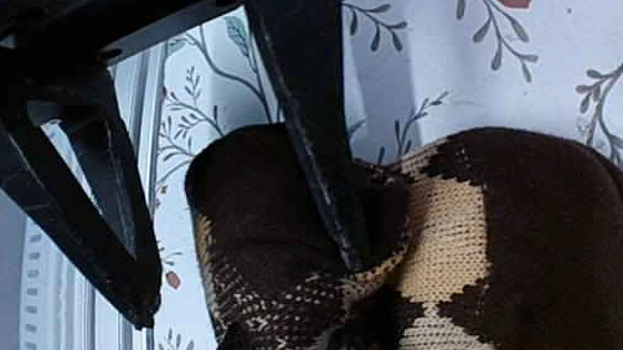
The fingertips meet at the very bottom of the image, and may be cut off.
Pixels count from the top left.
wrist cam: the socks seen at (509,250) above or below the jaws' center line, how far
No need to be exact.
3 cm up.

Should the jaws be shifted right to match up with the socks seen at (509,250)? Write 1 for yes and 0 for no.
1

